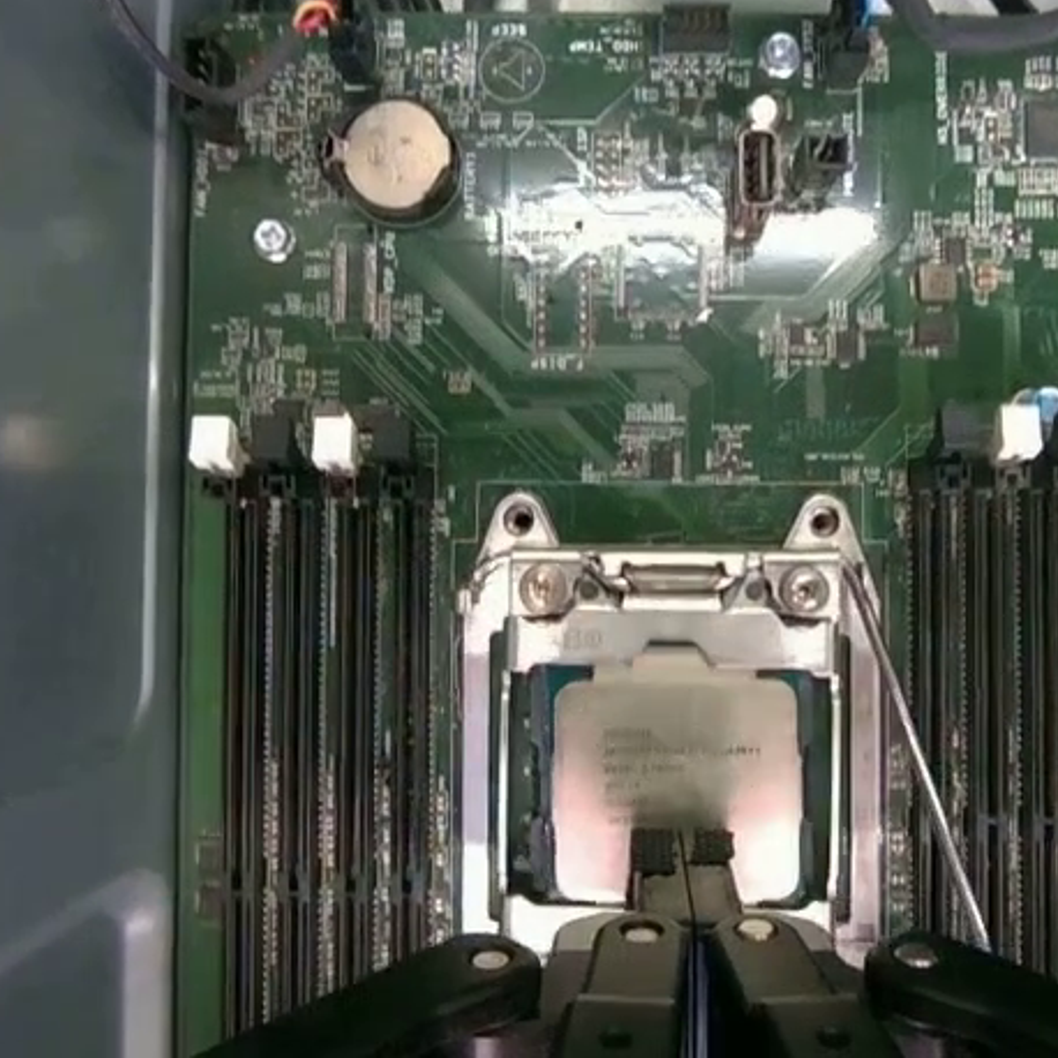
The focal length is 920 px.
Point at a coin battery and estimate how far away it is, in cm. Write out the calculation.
Location: (396, 162)
Endpoints: (348, 111), (446, 209)
Apparent size = sqrt((446 - 348)**2 + (209 - 111)**2) = 139 px
Real size ~ 2.5 cm
Distance from the camera = focal length * real size / apparent size = 920 * 2.5 / 139 = 16.5 cm
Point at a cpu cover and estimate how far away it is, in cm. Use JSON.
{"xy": [668, 638], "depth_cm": 16.1}
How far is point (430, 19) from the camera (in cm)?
17.2
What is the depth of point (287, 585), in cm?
16.6
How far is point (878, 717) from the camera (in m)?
0.165
